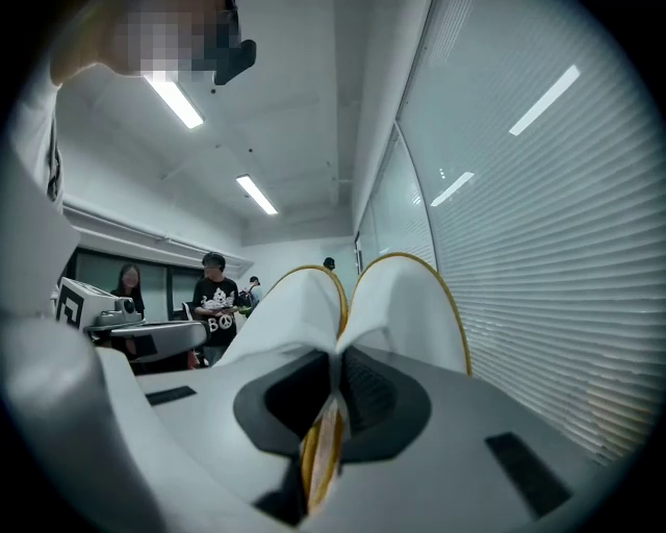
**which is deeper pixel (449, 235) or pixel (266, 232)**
Pixel (266, 232), it's more distant.

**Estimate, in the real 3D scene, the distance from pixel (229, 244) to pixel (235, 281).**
Roughly 0.98 m.

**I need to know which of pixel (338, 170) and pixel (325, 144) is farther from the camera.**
Probably pixel (338, 170).

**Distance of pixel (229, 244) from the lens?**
Roughly 3.31 m from the viewpoint.

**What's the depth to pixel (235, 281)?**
Its depth is about 3.61 m.

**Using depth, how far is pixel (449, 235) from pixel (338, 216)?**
approx 3.57 m

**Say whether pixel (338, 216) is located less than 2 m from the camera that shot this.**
No

